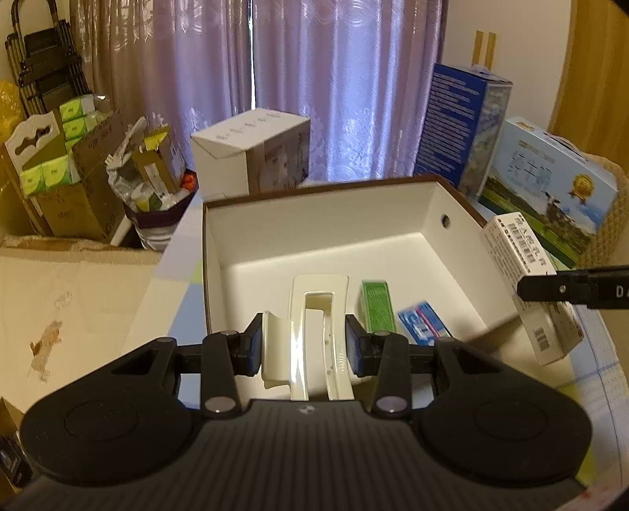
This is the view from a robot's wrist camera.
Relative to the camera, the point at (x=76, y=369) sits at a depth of 19.9 inches.
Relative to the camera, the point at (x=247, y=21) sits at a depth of 37.3 inches.
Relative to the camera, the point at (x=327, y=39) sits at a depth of 40.9 inches.
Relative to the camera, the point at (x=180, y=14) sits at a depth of 36.3 inches.
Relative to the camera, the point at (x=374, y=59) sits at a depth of 42.2 inches.
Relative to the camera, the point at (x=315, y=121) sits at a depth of 51.6 inches.
